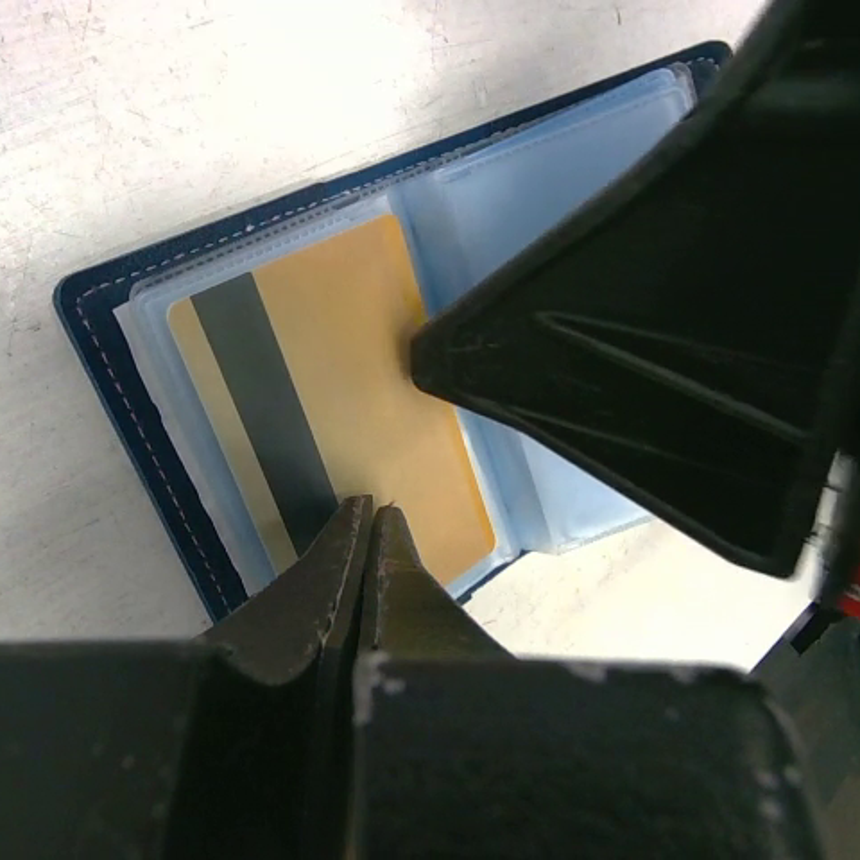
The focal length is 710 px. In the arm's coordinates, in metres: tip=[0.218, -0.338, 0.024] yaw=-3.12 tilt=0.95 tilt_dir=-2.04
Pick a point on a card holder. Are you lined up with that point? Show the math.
Card holder: at (468, 210)
Spot straight below the gripper: (348, 511)
Offset right in the image ≈ 0.019 m
Offset up in the image ≈ 0.065 m
Image right, in the arm's axes = (cos(yaw), sin(yaw)) = (cos(-3.12), sin(-3.12)) = (-1.000, -0.022)
Image up, in the arm's axes = (-sin(yaw), cos(yaw)) = (0.022, -1.000)
Move = offset right * image right + offset up * image up = 0.019 * (-1.000, -0.022) + 0.065 * (0.022, -1.000) = (-0.018, -0.065) m
Target = tip + move = (0.218, -0.338) + (-0.018, -0.065) = (0.200, -0.403) m
Distance to move = sqrt((-0.018)^2 + (-0.065)^2) = 0.067 m
Lined up (within 0.02 m)? 0.067 >= 0.02, so no
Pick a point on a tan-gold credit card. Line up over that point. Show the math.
Tan-gold credit card: at (294, 348)
Spot straight below the gripper: (348, 511)
Offset right in the image ≈ -0.017 m
Offset up in the image ≈ 0.035 m
Image right, in the arm's axes = (cos(yaw), sin(yaw)) = (cos(-3.12), sin(-3.12)) = (-1.000, -0.022)
Image up, in the arm's axes = (-sin(yaw), cos(yaw)) = (0.022, -1.000)
Move = offset right * image right + offset up * image up = -0.017 * (-1.000, -0.022) + 0.035 * (0.022, -1.000) = (0.018, -0.035) m
Target = tip + move = (0.218, -0.338) + (0.018, -0.035) = (0.236, -0.373) m
Distance to move = sqrt(0.018^2 + (-0.035)^2) = 0.039 m
Lined up before the move (within 0.02 m)? 0.039 >= 0.02, so no
